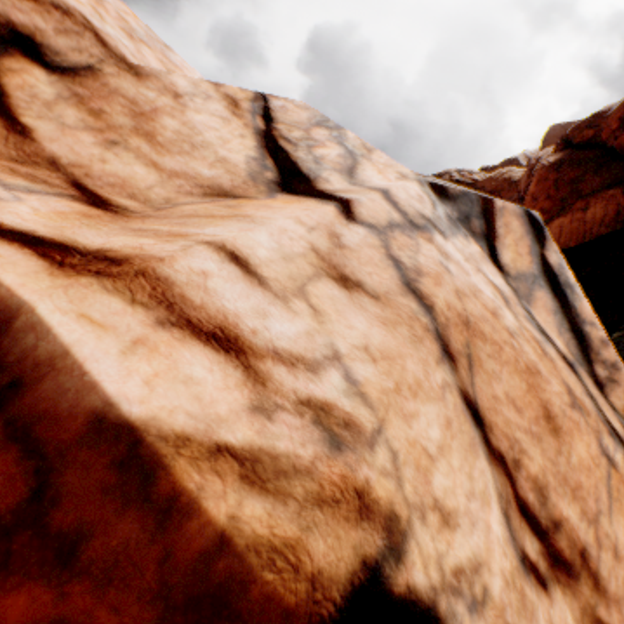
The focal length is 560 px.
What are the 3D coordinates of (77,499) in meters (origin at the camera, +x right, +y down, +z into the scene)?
(-0.73, 0.58, 1.65)

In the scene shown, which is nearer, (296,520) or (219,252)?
(296,520)

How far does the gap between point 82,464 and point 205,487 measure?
0.40 m

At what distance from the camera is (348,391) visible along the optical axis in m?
2.58

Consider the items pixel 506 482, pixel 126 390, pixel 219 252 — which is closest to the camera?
pixel 126 390

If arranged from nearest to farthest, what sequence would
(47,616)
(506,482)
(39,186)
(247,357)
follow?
(47,616) → (247,357) → (39,186) → (506,482)

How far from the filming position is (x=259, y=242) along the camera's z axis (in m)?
3.02

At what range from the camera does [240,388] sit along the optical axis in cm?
216

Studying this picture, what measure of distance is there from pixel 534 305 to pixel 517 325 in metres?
1.12

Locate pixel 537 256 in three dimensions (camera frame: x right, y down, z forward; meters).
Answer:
(2.55, -0.62, 6.62)

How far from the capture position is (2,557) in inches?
61.1

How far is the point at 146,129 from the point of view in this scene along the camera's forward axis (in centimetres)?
408

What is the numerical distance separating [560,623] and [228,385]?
276 centimetres

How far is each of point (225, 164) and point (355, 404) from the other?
2613mm

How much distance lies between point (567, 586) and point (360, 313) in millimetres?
2392

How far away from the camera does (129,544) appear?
163 cm

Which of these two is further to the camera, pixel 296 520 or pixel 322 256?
pixel 322 256

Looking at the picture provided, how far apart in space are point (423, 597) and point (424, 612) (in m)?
0.06

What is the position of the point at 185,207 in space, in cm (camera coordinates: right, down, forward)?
(-84, -67, 358)

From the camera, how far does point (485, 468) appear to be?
3391mm

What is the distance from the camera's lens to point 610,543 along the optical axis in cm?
450

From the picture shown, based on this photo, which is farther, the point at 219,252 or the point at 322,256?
the point at 322,256

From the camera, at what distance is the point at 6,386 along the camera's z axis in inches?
67.8
